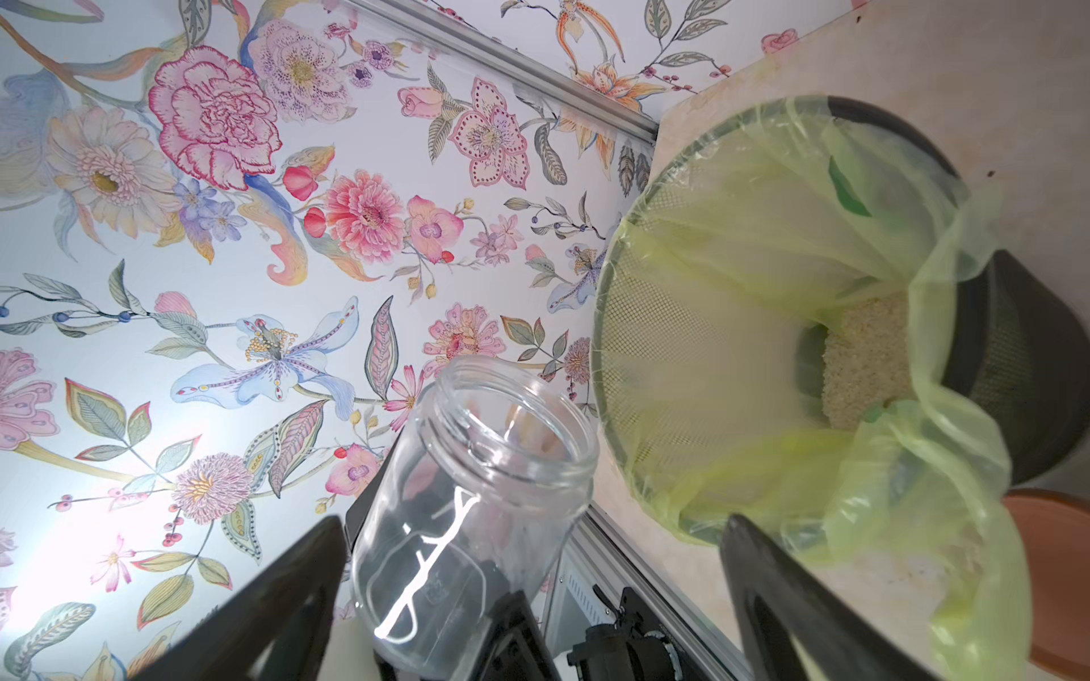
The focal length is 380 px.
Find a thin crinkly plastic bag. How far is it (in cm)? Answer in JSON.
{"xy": [804, 216], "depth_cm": 26.4}
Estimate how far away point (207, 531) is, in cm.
57.3
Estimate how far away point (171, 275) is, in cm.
52.3
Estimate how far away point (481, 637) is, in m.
0.13
